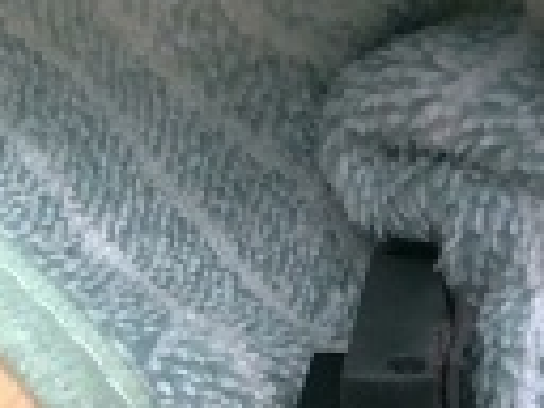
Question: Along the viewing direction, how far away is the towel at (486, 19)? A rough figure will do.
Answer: 9 cm

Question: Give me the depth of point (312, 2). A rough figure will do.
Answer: 9 cm

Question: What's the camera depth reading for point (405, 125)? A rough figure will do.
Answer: 9 cm

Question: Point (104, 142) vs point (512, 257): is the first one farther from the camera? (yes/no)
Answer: yes

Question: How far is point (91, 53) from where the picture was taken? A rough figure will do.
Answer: 10 cm

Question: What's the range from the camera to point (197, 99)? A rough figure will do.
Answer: 10 cm

